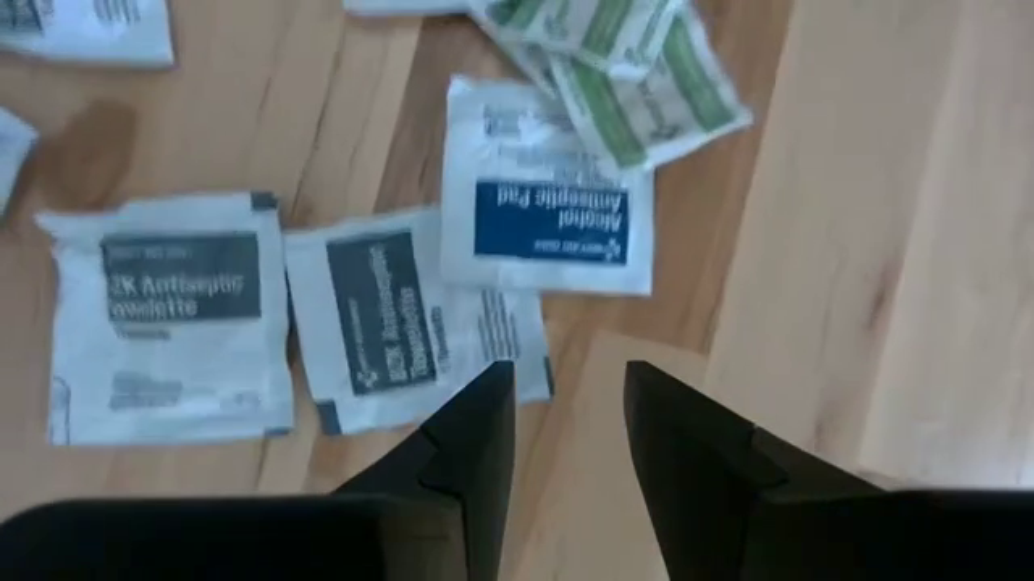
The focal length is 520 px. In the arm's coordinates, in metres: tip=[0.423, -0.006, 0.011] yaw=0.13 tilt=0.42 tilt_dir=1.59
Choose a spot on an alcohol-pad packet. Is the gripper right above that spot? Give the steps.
Alcohol-pad packet: pixel (550, 210)
Going straight down, the gripper lands at: (567, 370)
Error right in the picture ≈ -0.004 m
Error up in the picture ≈ 0.037 m
Picture right, in the arm's axes = (cos(yaw), sin(yaw)) = (cos(0.13), sin(0.13)) = (0.992, 0.130)
Picture up, in the arm's axes = (-sin(yaw), cos(yaw)) = (-0.130, 0.992)
Move = error right × picture right + error up × picture up = -0.004 × (0.992, 0.130) + 0.037 × (-0.130, 0.992) = (-0.009, 0.036) m
New position = tip + move = (0.423, -0.006) + (-0.009, 0.036) = (0.414, 0.030) m
Length of the move = √((-0.009)² + 0.036²) = 0.037 m
Lined up (within 0.02 m)? 0.037 ≥ 0.02, so no
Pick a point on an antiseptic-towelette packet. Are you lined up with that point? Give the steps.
Antiseptic-towelette packet: pixel (393, 315)
Going straight down, the gripper lands at: (567, 370)
Error right in the picture ≈ -0.041 m
Error up in the picture ≈ 0.012 m
Picture right, in the arm's axes = (cos(yaw), sin(yaw)) = (cos(0.13), sin(0.13)) = (0.992, 0.130)
Picture up, in the arm's axes = (-sin(yaw), cos(yaw)) = (-0.130, 0.992)
Move = error right × picture right + error up × picture up = -0.041 × (0.992, 0.130) + 0.012 × (-0.130, 0.992) = (-0.042, 0.007) m
New position = tip + move = (0.423, -0.006) + (-0.042, 0.007) = (0.381, 0.001) m
Length of the move = √((-0.042)² + 0.007²) = 0.043 m
Lined up (within 0.02 m)? 0.043 ≥ 0.02, so no
